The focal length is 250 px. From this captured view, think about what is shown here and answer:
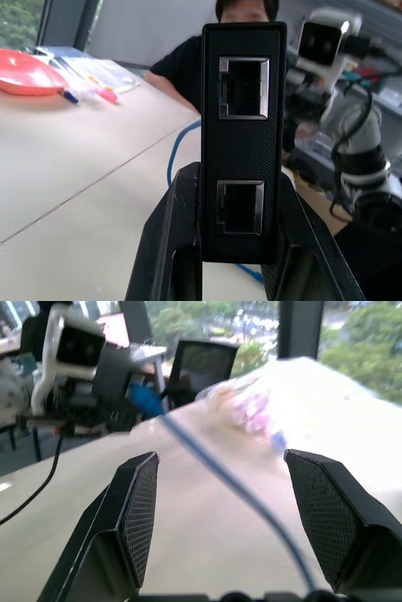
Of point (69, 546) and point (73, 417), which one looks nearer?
point (69, 546)

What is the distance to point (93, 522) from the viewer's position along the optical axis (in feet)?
0.20

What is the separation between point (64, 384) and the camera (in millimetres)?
213

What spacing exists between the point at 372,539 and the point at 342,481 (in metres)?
0.02

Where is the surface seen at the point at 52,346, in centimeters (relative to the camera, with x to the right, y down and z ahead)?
(-11.7, -8.5, 19.6)

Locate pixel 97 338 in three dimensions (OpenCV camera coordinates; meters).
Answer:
(-0.086, -0.097, 0.210)

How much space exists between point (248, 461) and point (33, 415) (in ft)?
1.15

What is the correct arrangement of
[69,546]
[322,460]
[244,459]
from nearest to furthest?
[69,546] < [322,460] < [244,459]

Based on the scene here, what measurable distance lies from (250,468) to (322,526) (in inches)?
15.03

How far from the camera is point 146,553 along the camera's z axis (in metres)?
0.08

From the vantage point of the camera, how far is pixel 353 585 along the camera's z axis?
0.217ft

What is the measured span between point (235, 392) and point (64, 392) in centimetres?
41.5

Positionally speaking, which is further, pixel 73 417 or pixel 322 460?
pixel 73 417

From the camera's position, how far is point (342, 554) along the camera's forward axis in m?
0.07

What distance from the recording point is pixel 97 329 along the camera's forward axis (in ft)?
0.67

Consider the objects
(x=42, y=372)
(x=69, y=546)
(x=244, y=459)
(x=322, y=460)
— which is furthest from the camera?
(x=244, y=459)

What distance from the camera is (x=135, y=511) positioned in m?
0.07

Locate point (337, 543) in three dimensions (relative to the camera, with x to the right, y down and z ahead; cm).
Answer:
(3.8, 2.5, 6.7)

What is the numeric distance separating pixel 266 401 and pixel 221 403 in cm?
11.0

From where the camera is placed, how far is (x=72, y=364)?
0.685 ft

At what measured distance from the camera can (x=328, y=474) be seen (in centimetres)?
7.3

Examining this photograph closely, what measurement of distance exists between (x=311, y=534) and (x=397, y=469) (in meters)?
0.42

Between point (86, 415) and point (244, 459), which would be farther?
point (244, 459)
